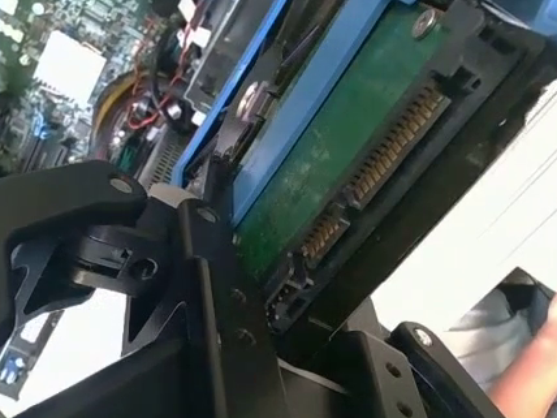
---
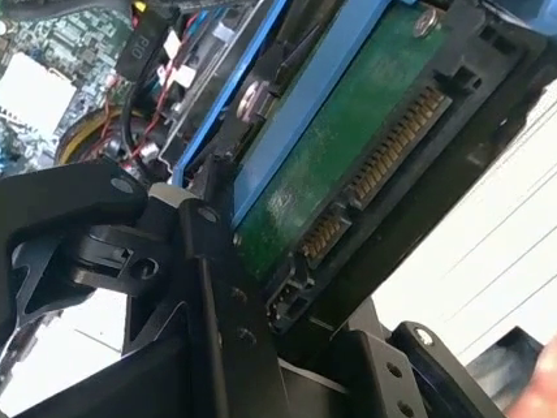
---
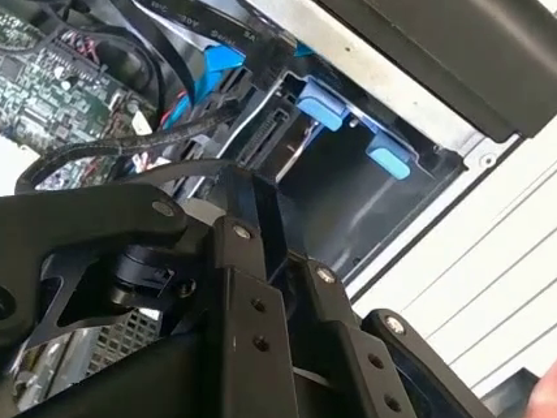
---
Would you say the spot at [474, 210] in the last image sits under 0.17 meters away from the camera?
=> No.
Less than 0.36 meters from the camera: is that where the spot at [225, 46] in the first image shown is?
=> Yes.
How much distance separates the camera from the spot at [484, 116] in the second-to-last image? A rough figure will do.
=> I'd say 0.09 meters.
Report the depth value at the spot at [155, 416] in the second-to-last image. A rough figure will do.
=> 0.07 meters or so.
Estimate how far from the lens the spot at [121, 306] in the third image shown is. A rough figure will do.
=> Its depth is about 0.10 meters.
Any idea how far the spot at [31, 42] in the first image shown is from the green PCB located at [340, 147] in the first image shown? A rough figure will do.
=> Roughly 0.36 meters.
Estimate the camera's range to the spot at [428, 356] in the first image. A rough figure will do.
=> Approximately 0.11 meters.
